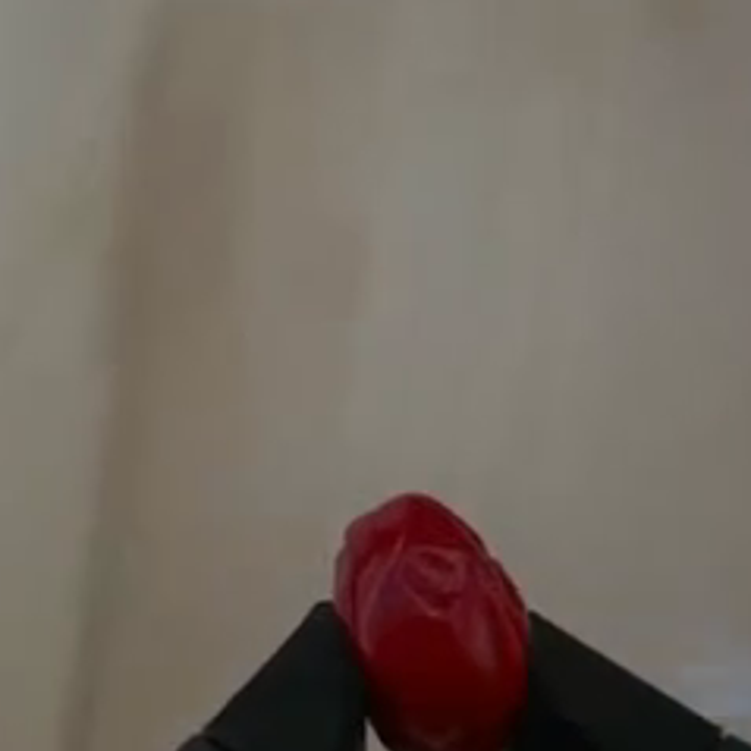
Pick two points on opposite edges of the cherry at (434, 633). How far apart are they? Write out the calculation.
Real size ≈ 1.6 cm
Edges: (361, 657), (523, 606)
Size in the image = √((523 − 361)² + (657 − 606)²) = 170 px
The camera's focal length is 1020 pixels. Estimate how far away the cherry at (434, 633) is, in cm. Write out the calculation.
Depth = focal length × real size ÷ size in the image = 1020 × 1.6 ÷ 170 = 9.6 cm
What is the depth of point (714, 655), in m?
0.18
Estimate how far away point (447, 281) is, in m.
0.19
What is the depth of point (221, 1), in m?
0.20
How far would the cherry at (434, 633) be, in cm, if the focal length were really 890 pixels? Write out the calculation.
Depth = focal length × real size ÷ size in the image = 890 × 1.6 ÷ 170 = 8.4 cm
